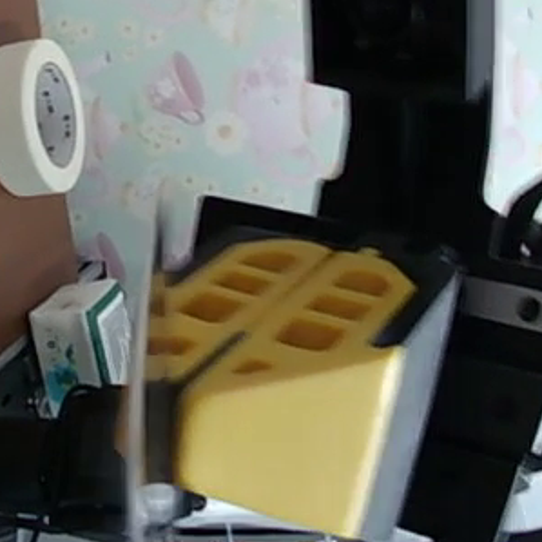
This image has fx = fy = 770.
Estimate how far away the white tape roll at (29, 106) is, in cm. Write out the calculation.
Actual span ≈ 11.0 cm
Edge pixels: (25, 41), (37, 195)
Span in the image = √((37 - 25)² + (195 - 41)²) = 154 px
Distance = focal length · actual span / span in the image = 770 · 11.0 / 154 = 55.0 cm
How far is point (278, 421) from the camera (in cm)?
10.9
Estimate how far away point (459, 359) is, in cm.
16.3
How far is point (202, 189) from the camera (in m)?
0.699
